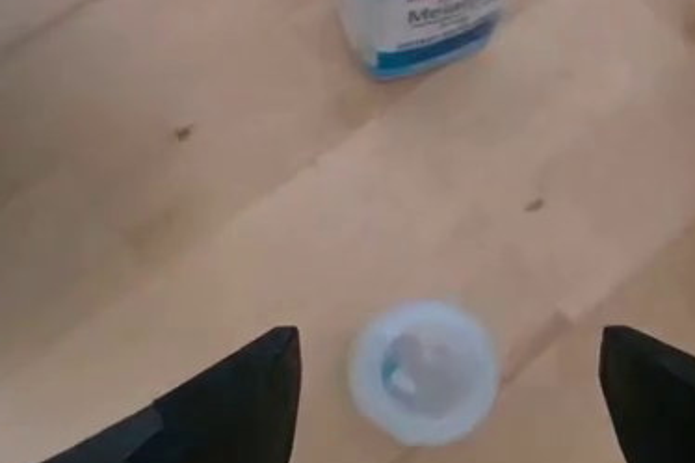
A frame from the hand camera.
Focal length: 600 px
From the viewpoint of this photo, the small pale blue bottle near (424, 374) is 19 cm away.
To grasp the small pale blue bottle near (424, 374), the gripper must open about 5 cm.
